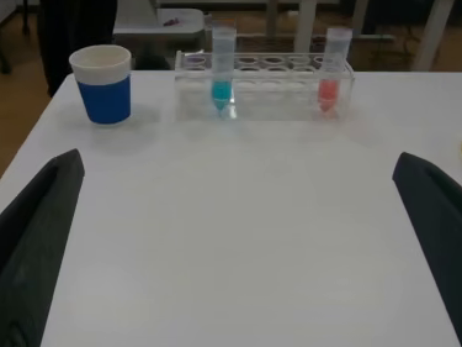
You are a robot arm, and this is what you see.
1. The blue-and-white paper cup width? Round it.
approx. 0.06 m
2. how long is the thing, the blue-and-white paper cup
Round it.
approx. 0.10 m
3. What's the distance from my viewpoint to the blue-and-white paper cup? Round it.
approx. 0.53 m
